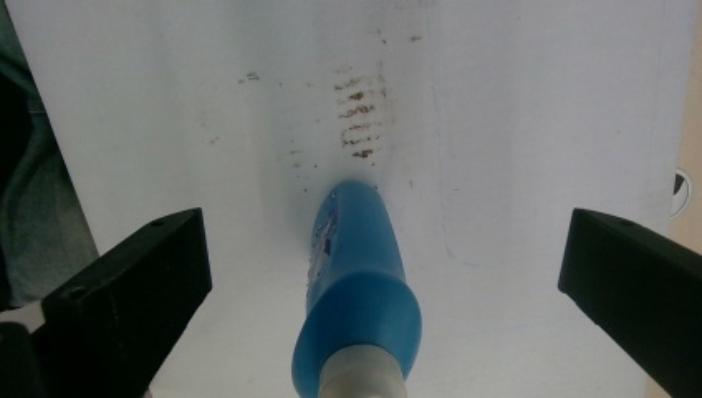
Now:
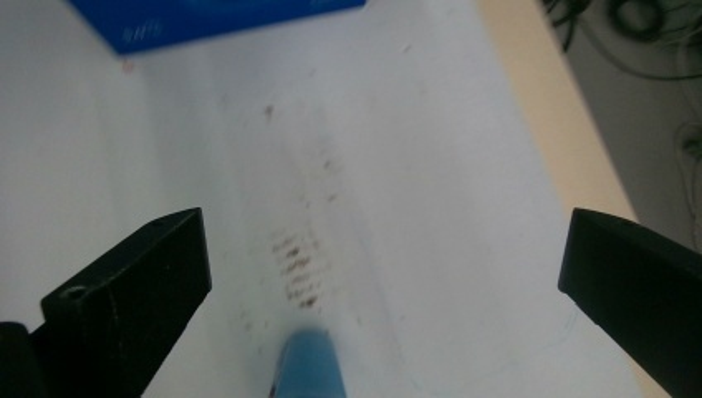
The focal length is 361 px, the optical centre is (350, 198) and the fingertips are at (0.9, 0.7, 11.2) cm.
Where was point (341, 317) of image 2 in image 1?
[394, 175]
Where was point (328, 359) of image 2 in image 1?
[381, 219]
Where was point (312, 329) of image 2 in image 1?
[361, 179]
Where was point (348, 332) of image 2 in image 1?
[397, 190]
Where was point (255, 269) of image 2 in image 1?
[312, 106]
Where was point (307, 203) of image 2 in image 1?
[384, 38]
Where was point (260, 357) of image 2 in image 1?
[305, 197]
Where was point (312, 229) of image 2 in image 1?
[382, 73]
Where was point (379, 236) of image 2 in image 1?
[457, 97]
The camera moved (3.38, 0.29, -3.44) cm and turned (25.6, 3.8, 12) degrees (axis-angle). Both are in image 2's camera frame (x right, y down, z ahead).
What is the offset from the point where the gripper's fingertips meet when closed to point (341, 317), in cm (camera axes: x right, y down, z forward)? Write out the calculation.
Same point in image 1: (394, 175)
Lens distortion: small
Without the rotation = (394, 175) rotated by (-25.6, -3.8, -12) degrees = (384, 335)
Parallax in x = 384 - 341 = 43 px
Pixels from centre = 384 - 350 = 34 px
Depth = (focal length · move right - pixels from centre · move ahead) / parallax = (361 · 3.38 - 34 · (-3.44)) / 43 = (1220.18 - (-116.96)) / 43 = 1337.14 / 43 = 31.1 cm
Right of the camera = (x - centre x) · depth / focal length = (341 - 350) · 31.1 / 361 = -0.8 cm
Down from the camera = (y - centre y) · depth / focal length = (317 - 198) · 31.1 / 361 = 10.3 cm
Offset = (right, down, depth) - fingertips = (-0.8, 10.3, 31.1) - (0.9, 0.7, 11.2) = (-1.7, 9.6, 19.9) cm
Between the fingers? no
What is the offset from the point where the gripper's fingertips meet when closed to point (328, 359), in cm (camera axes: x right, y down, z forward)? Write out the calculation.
Same point in image 1: (381, 219)
Lens distortion: small
Without the rotation = (381, 219) rotated by (-25.6, -3.8, -12) degrees = (382, 390)
Parallax in x = 382 - 328 = 54 px
Pixels from centre = 382 - 350 = 32 px
Depth = (focal length · move right - pixels from centre · move ahead) / parallax = (361 · 3.38 - 32 · (-3.44)) / 54 = (1220.18 - (-110.08)) / 54 = 1330.26 / 54 = 24.6 cm
Right of the camera = (x - centre x) · depth / focal length = (328 - 350) · 24.6 / 361 = -1.5 cm
Down from the camera = (y - centre y) · depth / focal length = (359 - 198) · 24.6 / 361 = 11.0 cm
Offset = (right, down, depth) - fingertips = (-1.5, 11.0, 24.6) - (0.9, 0.7, 11.2) = (-2.4, 10.3, 13.4) cm
Between the fingers? no
